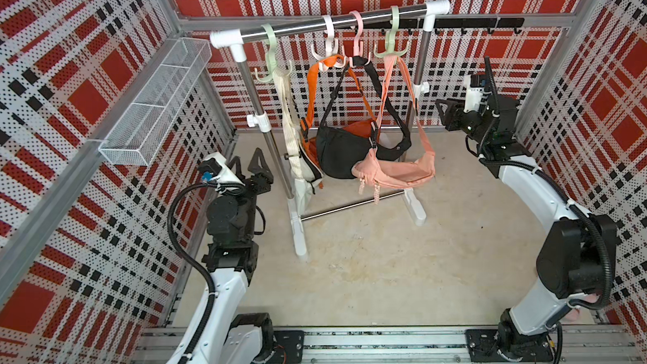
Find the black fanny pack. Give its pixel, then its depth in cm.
(338, 152), 83.4 cm
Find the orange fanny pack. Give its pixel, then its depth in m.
(310, 141), 0.834 m
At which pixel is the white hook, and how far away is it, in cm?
(331, 46), 64.6 cm
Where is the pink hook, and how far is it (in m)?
(358, 50), 0.650 m
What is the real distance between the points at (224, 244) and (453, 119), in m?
0.586
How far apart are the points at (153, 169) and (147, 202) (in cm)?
9.2
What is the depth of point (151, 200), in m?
0.820
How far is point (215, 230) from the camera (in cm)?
53.7
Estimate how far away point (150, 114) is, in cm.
75.0
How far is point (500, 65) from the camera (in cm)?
105.7
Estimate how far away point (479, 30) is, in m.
0.958
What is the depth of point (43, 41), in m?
0.544
